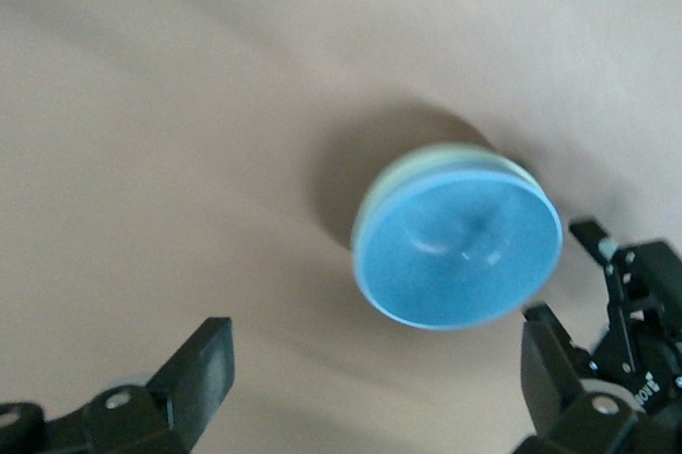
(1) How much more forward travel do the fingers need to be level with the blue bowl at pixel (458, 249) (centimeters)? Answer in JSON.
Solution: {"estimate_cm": 20.3}
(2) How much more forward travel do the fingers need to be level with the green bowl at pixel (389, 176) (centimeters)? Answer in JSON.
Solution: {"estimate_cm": 16.9}
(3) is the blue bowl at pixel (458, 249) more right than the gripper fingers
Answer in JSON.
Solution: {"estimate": true}
